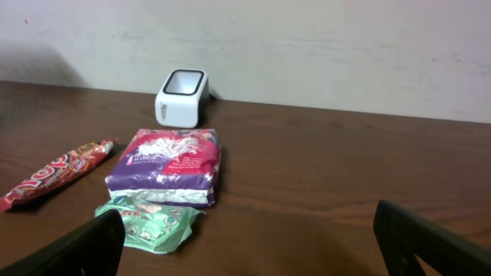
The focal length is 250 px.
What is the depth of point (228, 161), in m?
0.413
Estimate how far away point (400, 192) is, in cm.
35.6
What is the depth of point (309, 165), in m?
0.406
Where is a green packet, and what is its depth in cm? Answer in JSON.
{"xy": [157, 223], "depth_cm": 25.4}
